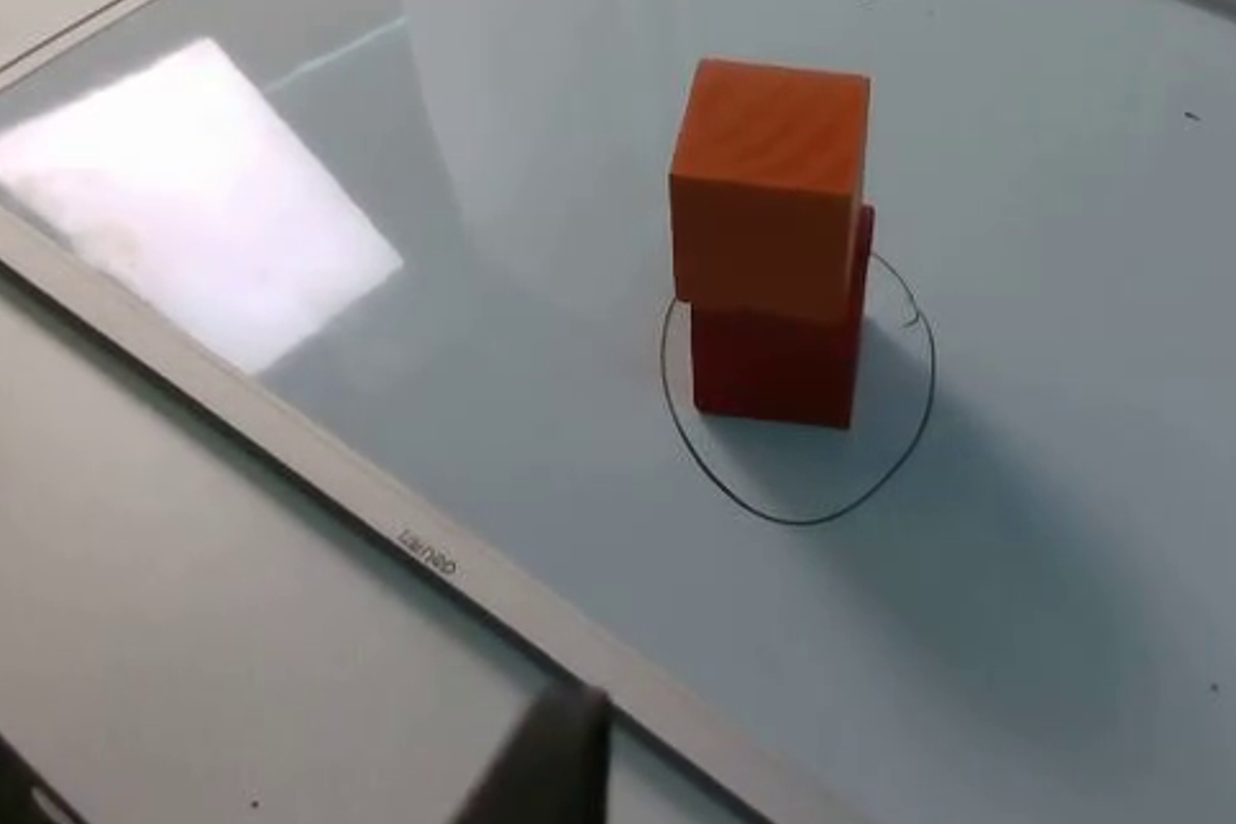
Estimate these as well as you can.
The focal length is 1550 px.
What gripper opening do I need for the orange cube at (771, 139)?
approximately 0.049 m
